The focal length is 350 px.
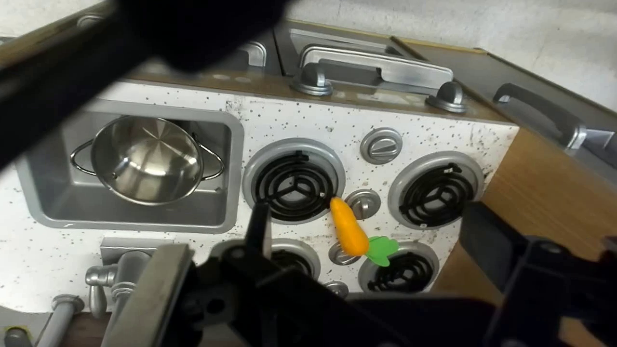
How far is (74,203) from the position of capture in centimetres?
47.7

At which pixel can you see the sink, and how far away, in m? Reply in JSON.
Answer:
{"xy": [140, 214], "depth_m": 0.482}

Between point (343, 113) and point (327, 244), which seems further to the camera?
point (327, 244)

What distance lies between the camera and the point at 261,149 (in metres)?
0.422

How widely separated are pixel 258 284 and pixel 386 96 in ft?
1.338

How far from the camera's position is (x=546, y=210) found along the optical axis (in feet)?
1.316

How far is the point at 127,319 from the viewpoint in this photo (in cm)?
8.2

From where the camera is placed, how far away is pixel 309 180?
44.8 centimetres

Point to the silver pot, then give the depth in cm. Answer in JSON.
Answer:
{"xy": [147, 161], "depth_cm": 45.5}

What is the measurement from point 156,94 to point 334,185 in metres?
0.233

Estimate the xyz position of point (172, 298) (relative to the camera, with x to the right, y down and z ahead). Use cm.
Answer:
(-3.5, 3.2, 9.1)

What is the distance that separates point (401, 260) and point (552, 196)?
0.224 meters

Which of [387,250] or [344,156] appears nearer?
[344,156]

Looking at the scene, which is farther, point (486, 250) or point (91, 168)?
point (91, 168)

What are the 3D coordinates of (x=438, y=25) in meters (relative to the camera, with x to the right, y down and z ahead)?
(0.332, -0.377, 0.898)

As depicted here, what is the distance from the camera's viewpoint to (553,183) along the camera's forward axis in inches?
15.62

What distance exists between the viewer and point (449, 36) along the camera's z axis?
919 millimetres

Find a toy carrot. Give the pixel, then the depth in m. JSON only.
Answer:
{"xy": [349, 228], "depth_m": 0.460}

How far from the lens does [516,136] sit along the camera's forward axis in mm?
450

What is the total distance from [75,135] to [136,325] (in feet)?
1.445
